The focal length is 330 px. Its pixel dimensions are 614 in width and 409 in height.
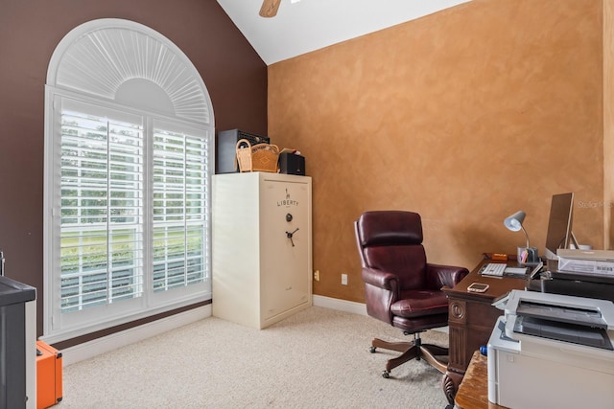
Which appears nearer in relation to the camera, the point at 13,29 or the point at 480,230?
the point at 13,29

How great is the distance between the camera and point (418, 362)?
2.48 meters

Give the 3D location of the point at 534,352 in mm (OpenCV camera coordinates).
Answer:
(614, 401, 895)

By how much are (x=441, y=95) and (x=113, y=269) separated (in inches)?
127

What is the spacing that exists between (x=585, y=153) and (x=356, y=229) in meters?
1.81

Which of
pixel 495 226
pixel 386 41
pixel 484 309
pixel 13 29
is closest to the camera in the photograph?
pixel 484 309

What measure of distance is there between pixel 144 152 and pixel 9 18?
1.18 meters

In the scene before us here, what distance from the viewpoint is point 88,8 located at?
101 inches

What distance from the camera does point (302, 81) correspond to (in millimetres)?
3945

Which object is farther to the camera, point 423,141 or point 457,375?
point 423,141

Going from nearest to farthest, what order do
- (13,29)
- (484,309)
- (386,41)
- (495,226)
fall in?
(484,309)
(13,29)
(495,226)
(386,41)

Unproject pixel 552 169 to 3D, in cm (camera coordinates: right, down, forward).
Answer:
(192, -28, 260)

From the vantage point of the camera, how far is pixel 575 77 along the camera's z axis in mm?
2510

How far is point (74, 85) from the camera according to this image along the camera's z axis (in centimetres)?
247

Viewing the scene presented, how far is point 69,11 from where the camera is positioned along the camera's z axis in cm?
245

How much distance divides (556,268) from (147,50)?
3.28 m

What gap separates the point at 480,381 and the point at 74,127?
114 inches

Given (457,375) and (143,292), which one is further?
(143,292)

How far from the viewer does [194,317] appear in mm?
3318

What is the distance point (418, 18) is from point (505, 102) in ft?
3.84

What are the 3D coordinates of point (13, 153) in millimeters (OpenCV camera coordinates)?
(-1943, -337, 2201)

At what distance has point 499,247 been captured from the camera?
2818mm

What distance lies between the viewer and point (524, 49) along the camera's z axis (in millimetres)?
2695
